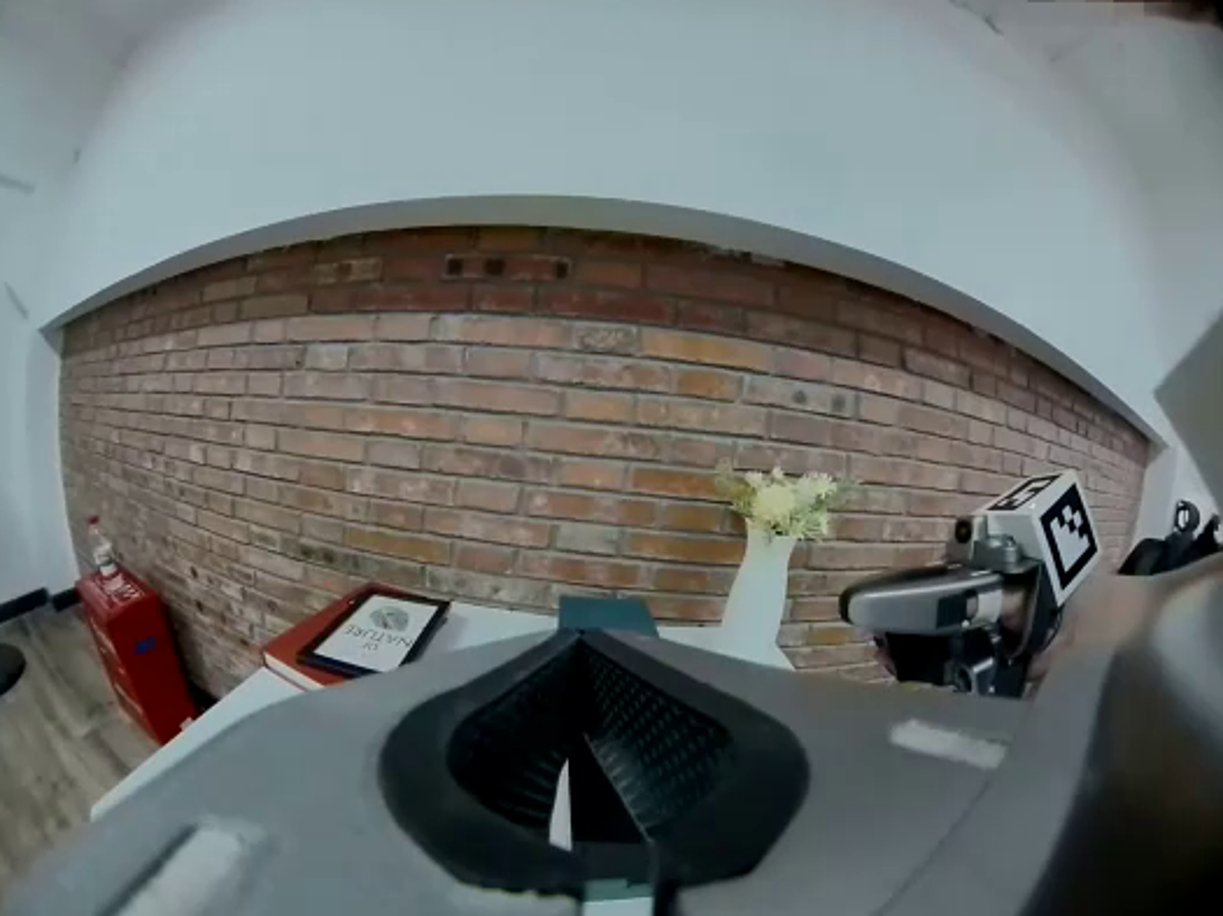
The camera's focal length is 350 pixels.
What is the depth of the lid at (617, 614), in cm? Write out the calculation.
Actual span: about 14.5 cm
Opposite edges: (560, 611), (651, 617)
Span in pixels = sqrt((651 - 560)^2 + (617 - 611)^2) = 91 px
Distance from the camera = focal length * actual span / span in pixels = 350 * 14.5 / 91 = 55.8 cm
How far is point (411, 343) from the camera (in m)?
0.597
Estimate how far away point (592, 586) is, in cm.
62.5
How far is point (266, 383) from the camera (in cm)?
62.5
